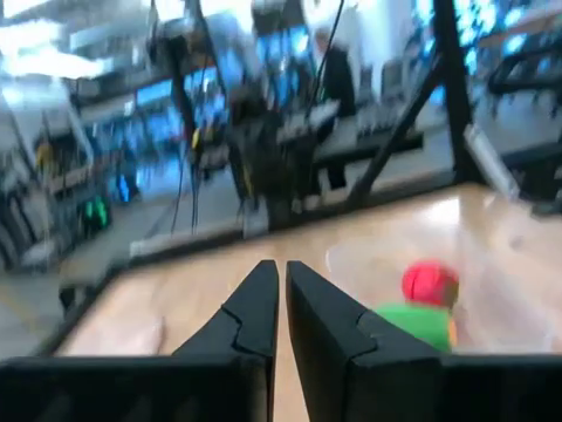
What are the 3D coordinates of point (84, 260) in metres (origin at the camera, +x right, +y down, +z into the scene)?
(-1.960, 0.498, 3.622)

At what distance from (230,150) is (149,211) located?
4226mm

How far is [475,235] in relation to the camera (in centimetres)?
54.3

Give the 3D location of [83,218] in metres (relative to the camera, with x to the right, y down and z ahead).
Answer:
(-2.273, 0.088, 4.181)

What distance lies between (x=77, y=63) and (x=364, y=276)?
177.27 inches

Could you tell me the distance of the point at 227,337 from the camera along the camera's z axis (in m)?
0.063

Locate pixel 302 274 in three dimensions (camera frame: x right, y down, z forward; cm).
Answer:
(0.5, 1.6, 9.5)

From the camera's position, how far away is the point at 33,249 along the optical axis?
3.786m

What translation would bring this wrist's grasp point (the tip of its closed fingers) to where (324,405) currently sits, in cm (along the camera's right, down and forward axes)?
(0.8, 1.7, -3.7)

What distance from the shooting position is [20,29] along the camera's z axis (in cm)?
372.3

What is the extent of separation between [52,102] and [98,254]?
1.785 meters

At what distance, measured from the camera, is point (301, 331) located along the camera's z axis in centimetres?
8.7

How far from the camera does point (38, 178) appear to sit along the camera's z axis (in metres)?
3.948

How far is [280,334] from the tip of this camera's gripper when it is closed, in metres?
0.341

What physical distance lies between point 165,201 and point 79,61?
1.796 metres

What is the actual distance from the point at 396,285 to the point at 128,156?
4361 millimetres

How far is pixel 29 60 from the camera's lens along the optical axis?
149.87 inches

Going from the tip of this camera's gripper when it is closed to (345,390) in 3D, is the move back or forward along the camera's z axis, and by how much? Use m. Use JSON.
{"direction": "back", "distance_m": 0.048}

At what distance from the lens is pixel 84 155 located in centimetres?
413.4

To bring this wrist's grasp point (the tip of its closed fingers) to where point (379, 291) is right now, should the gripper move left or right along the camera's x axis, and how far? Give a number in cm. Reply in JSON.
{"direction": "right", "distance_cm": 11.7}

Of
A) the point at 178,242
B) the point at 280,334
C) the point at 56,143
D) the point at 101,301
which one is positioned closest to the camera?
the point at 280,334

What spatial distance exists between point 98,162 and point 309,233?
13.626ft

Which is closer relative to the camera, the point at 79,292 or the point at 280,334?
the point at 280,334

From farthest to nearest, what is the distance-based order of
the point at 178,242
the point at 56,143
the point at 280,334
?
the point at 56,143 > the point at 178,242 > the point at 280,334

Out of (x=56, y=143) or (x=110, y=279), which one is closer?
(x=110, y=279)

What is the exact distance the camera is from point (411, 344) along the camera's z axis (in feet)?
0.206

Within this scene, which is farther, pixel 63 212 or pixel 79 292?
pixel 63 212
